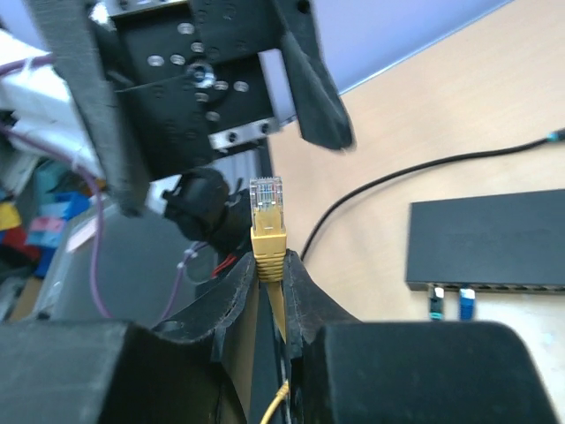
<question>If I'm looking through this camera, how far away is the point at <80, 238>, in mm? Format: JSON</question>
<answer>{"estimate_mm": 786}</answer>
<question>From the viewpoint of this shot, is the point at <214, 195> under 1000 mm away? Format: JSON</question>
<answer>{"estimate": true}</answer>
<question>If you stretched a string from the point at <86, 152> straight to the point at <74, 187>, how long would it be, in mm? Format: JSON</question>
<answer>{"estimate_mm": 1593}</answer>
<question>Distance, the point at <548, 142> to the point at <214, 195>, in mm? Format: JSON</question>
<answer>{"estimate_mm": 392}</answer>
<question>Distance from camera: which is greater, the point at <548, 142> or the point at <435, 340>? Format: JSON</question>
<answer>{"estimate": "point at <548, 142>"}</answer>
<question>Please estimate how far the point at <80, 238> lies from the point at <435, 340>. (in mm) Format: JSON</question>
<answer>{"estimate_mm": 892}</answer>
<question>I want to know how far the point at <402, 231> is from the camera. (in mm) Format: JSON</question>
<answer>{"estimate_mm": 415}</answer>
